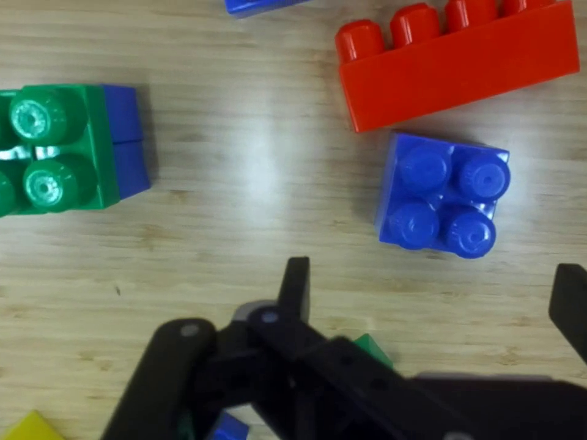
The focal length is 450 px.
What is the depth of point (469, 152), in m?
0.243
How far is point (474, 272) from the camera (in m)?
0.310
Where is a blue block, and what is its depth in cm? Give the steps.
Location: (447, 178)
Edges: (435, 249), (451, 142)
Span in the image = √((451 - 435)² + (249 - 142)²) = 108 px
Physical span ≈ 6.1 cm
Distance from the camera = focal length × physical span / span in the image = 450 × 6.1 / 108 = 25.4 cm
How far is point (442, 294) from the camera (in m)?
0.314
